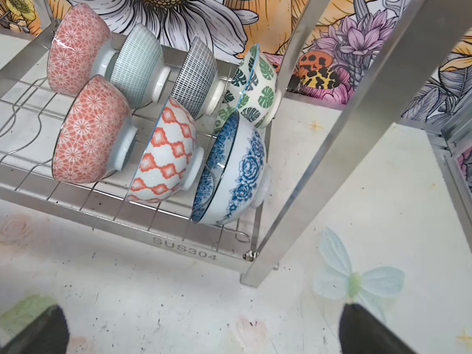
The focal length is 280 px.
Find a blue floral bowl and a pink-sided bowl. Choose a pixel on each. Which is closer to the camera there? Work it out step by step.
Blue floral bowl: pixel (235, 178), depth ≈ 24.7 cm
Pink-sided bowl: pixel (81, 43), depth ≈ 34.3 cm
Comparison: 24.7 < 34.3
Answer: blue floral bowl
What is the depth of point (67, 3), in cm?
50.8
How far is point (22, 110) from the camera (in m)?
0.430
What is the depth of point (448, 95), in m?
0.497
